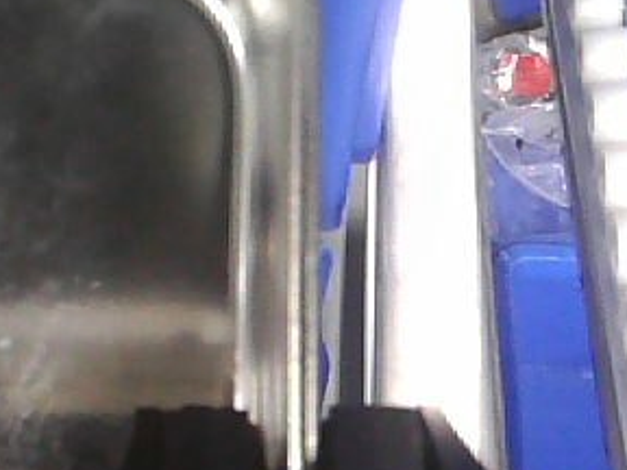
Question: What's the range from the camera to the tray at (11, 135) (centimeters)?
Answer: 15.6 centimetres

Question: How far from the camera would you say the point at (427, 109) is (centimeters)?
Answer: 45.2 centimetres

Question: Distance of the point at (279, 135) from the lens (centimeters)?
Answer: 17.4 centimetres

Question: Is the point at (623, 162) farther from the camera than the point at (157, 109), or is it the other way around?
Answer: the point at (623, 162)

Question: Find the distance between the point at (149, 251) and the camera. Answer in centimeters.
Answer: 17.4 centimetres

